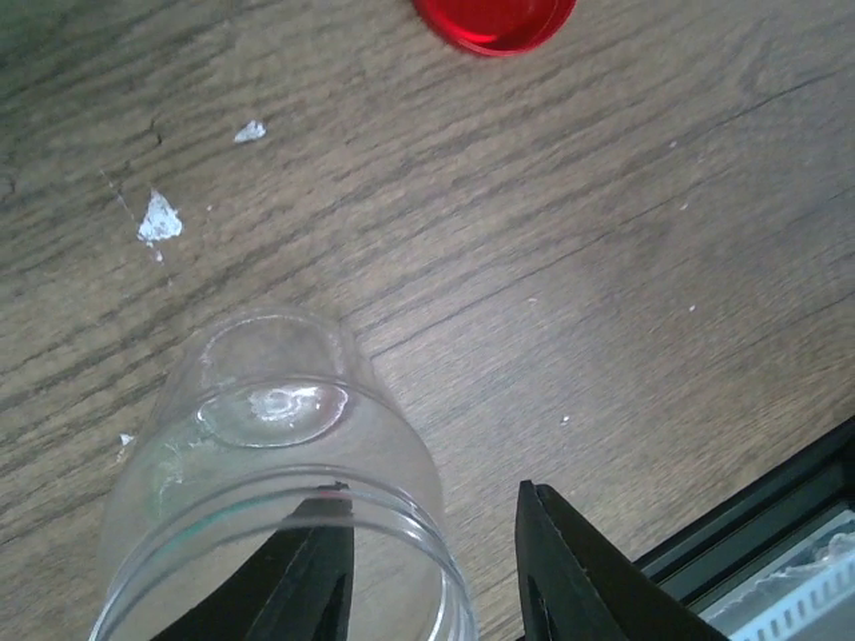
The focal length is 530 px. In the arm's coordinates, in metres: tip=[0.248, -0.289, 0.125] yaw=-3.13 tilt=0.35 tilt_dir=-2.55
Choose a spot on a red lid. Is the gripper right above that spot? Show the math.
Red lid: at (490, 27)
Spot straight below the gripper: (346, 346)
Error right in the image ≈ 0.057 m
Error up in the image ≈ 0.115 m
Image right, in the arm's axes = (cos(yaw), sin(yaw)) = (cos(-3.13), sin(-3.13)) = (-1.000, -0.012)
Image up, in the arm's axes = (-sin(yaw), cos(yaw)) = (0.012, -1.000)
Move = error right × image right + error up × image up = 0.057 × (-1.000, -0.012) + 0.115 × (0.012, -1.000) = (-0.056, -0.116) m
New position = tip + move = (0.248, -0.289) + (-0.056, -0.116) = (0.192, -0.405) m
Distance to move = √((-0.056)² + (-0.116)²) = 0.129 m
Lined up (within 0.02 m)? 0.129 ≥ 0.02, so no
